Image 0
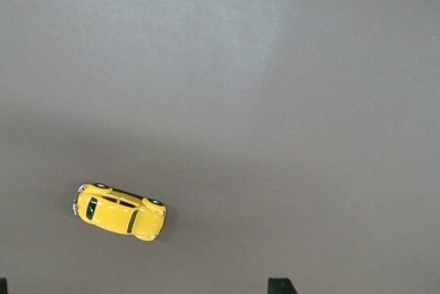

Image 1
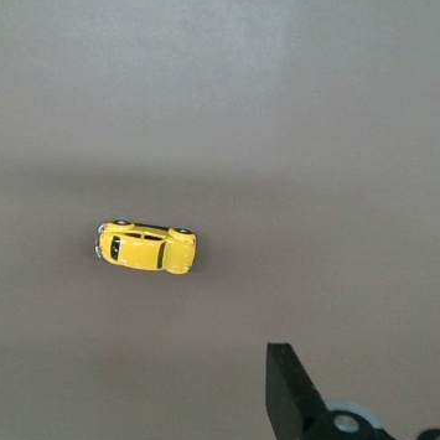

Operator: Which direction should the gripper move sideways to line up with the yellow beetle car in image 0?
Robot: left
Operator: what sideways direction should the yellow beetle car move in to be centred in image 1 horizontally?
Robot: right
